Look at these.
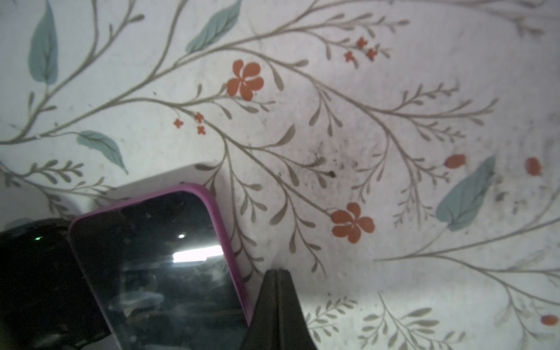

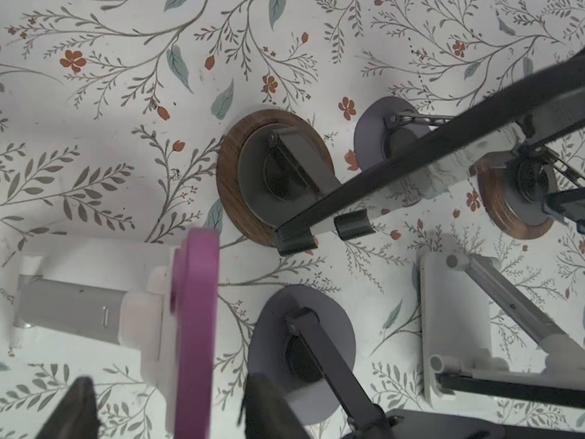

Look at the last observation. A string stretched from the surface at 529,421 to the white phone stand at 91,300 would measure 38.1cm.
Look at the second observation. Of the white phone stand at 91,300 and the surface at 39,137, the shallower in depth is the white phone stand at 91,300.
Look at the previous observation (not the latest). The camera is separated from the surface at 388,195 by 8.7cm.
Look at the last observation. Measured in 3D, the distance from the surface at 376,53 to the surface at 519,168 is 16.0cm.
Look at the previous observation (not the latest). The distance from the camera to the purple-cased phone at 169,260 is 8.8cm.
